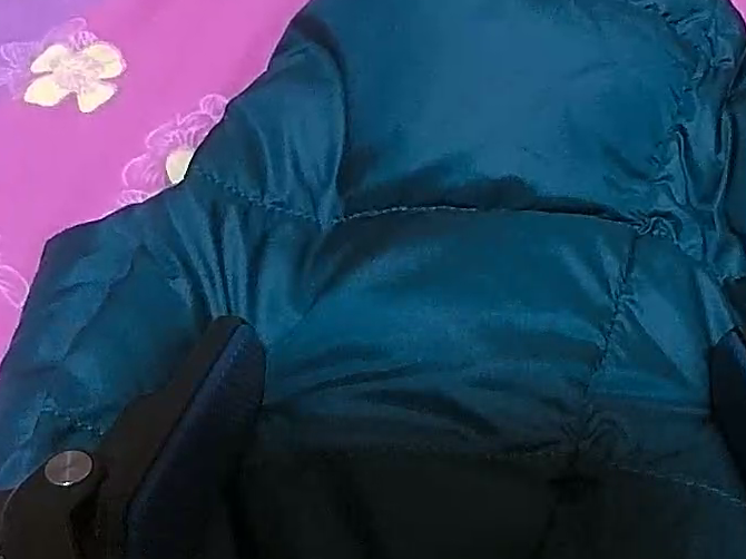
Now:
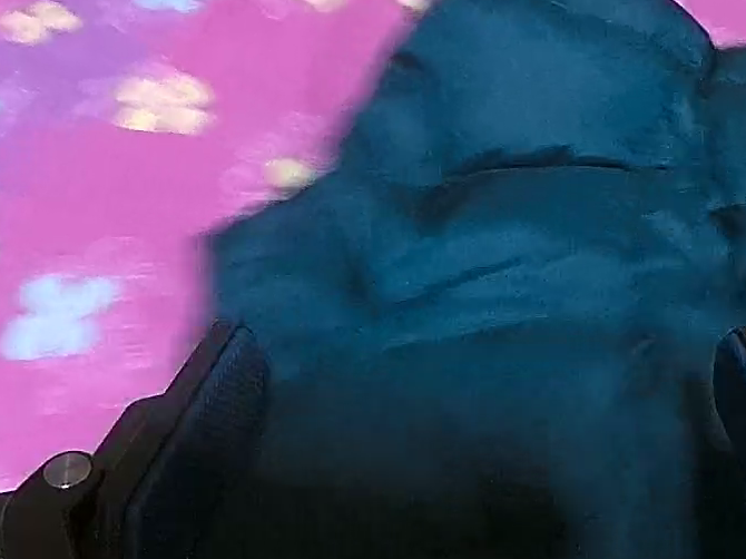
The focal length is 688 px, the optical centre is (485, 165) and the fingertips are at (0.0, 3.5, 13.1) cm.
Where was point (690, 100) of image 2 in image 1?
[712, 114]
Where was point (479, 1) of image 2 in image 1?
out of view
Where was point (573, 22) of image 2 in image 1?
out of view
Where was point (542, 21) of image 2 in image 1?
out of view
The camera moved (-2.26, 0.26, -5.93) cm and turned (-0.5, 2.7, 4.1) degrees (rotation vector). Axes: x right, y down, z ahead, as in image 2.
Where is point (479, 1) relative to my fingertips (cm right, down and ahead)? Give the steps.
Match in image 1: out of view, so can't triangulate
Estimated depth ~ 21.3 cm
Right of the camera = (x - centre x) * depth / focal length = (479 - 485) * 21.3 / 688 = -0.2 cm
Down from the camera = (y - centre y) * depth / focal length = (1 - 165) * 21.3 / 688 = -5.1 cm
From the fingertips = (right, down, depth) - fingertips = (-0.2, -5.1, 21.3) - (0.0, 3.5, 13.1) = (-0.2, -8.6, 8.2) cm
Would closing now pinch that exact spot? no
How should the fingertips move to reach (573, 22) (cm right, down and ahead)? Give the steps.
Match in image 1: out of view, so can't triangulate
Estimated depth ~ 20.8 cm
Right of the camera = (x - centre x) * depth / focal length = (573 - 485) * 20.8 / 688 = 2.7 cm
Down from the camera = (y - centre y) * depth / focal length = (22 - 165) * 20.8 / 688 = -4.3 cm
From the fingertips = (right, down, depth) - fingertips = (2.7, -4.3, 20.8) - (0.0, 3.5, 13.1) = (2.7, -7.8, 7.7) cm
Would closing now pinch that exact spot? no
